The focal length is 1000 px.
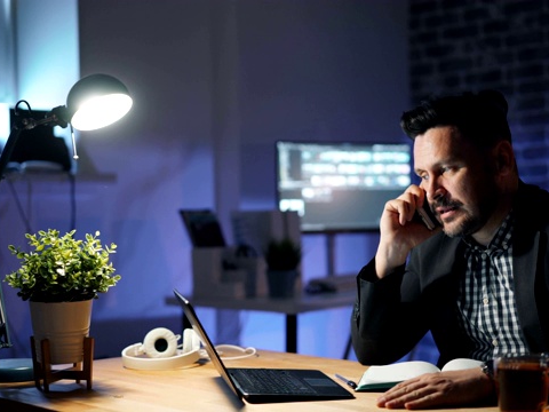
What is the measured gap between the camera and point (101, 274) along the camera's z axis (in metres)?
2.25

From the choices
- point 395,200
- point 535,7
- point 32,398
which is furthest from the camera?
point 535,7

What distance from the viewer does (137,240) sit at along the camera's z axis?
14.3 feet

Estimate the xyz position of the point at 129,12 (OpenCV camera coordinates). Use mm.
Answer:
(-626, -839, 4338)

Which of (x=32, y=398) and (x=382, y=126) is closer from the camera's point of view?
(x=32, y=398)

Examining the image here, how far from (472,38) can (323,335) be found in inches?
70.8

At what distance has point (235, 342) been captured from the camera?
15.4ft

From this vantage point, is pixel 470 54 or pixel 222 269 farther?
pixel 470 54

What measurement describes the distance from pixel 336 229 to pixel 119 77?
1.26 m

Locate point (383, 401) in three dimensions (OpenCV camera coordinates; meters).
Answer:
(0.20, 0.36, 1.82)

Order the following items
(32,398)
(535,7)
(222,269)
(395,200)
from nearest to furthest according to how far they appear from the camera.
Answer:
(32,398)
(395,200)
(222,269)
(535,7)

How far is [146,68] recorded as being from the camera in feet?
14.4

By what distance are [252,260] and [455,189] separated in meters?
2.09

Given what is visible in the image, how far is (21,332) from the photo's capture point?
3963 millimetres

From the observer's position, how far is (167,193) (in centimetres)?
448

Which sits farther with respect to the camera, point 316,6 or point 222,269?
point 316,6

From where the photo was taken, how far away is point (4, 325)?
237cm

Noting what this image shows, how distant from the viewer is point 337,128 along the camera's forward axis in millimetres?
5266

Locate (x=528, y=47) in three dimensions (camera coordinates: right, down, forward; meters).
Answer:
(1.32, -0.82, 5.15)

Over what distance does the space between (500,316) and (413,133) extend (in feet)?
1.51

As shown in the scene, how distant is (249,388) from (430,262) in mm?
626

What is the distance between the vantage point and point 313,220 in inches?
184

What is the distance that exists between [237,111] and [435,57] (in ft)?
4.64
